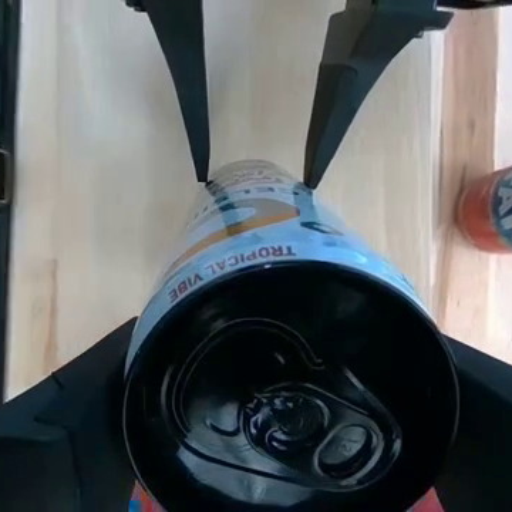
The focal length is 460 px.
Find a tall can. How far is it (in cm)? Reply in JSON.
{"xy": [293, 403], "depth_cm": 7.5}
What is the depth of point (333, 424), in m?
0.076
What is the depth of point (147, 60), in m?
0.243
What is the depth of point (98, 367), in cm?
7.7
